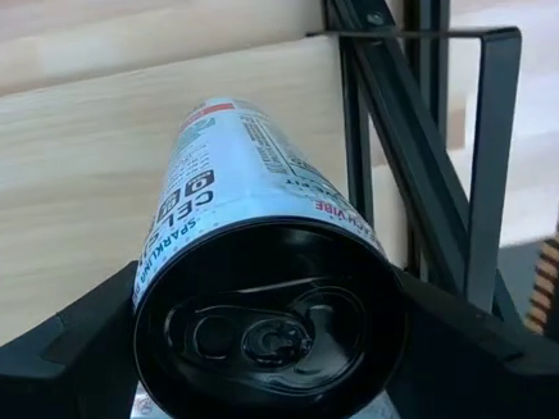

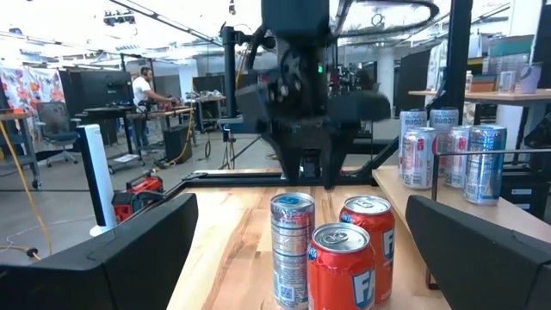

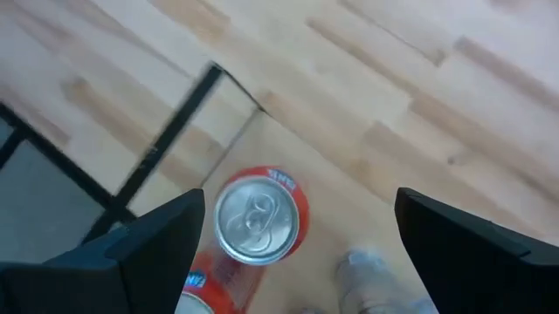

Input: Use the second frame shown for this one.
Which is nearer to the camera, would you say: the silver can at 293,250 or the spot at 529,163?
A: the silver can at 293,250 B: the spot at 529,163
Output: A
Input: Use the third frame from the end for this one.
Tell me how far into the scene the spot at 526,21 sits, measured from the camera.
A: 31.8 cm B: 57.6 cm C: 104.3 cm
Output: A
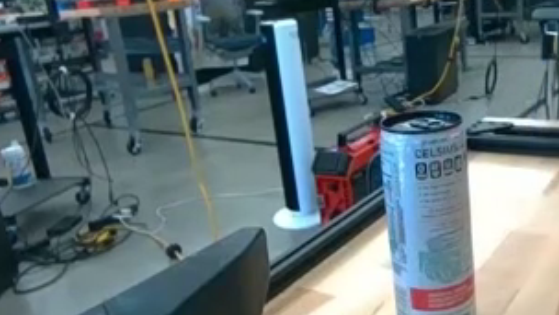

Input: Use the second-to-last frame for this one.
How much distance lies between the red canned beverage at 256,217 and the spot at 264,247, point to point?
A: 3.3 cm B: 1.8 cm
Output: B
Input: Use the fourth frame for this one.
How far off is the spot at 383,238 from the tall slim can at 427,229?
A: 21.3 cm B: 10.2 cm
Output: A
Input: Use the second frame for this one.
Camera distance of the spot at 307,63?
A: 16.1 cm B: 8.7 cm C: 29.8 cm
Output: C
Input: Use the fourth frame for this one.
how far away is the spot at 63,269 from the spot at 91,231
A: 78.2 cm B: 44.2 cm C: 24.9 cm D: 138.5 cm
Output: C
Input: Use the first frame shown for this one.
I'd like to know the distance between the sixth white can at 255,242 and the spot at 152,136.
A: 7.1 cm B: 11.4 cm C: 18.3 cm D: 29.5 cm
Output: C
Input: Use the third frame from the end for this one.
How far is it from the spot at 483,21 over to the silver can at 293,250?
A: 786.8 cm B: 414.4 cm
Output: B
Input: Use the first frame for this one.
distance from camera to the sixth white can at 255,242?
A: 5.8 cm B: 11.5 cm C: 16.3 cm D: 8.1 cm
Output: D
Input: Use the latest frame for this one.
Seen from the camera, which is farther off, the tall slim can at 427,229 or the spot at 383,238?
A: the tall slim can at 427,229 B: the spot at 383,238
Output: B
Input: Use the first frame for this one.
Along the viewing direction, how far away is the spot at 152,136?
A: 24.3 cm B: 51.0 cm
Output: A
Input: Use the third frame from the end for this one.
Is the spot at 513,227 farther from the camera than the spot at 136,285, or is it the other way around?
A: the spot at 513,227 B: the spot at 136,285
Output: A
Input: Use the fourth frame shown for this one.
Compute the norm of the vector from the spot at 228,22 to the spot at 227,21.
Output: 1.8 cm
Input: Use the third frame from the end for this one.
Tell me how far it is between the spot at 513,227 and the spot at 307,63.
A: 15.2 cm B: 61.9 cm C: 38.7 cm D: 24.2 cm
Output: C
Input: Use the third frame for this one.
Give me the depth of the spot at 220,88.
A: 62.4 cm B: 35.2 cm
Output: B
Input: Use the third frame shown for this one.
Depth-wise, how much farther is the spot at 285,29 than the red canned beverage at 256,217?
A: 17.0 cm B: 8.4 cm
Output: A
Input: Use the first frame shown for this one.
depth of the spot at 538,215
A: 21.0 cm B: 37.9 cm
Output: B
